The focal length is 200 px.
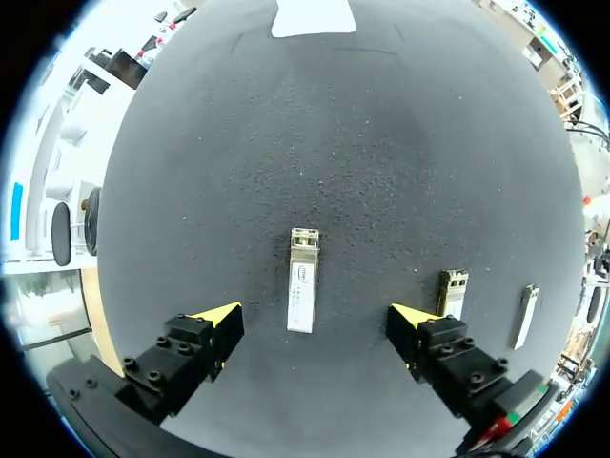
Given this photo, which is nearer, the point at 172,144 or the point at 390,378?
the point at 390,378

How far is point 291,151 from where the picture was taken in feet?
0.361

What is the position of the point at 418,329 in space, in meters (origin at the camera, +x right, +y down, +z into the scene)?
(0.040, 0.037, 0.062)

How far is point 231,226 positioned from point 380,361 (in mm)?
121

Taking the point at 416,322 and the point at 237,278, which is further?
the point at 237,278

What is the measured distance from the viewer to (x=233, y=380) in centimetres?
10.7

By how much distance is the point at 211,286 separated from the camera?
0.112 metres

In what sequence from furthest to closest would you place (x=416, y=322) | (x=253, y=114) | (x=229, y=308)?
(x=253, y=114) → (x=229, y=308) → (x=416, y=322)

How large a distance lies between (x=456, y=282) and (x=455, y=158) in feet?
0.249

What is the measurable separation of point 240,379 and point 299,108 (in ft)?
0.616

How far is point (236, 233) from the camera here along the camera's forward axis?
0.112 metres

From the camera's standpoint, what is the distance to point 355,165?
105 millimetres

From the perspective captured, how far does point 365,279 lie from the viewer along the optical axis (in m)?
0.102

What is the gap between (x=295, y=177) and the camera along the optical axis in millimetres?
109

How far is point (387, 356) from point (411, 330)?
0.148 ft

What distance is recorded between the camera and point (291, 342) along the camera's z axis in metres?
0.104

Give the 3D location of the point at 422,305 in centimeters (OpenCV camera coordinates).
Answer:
(6.2, 4.1, 9.7)

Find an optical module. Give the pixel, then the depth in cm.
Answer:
(302,282), 9.9 cm
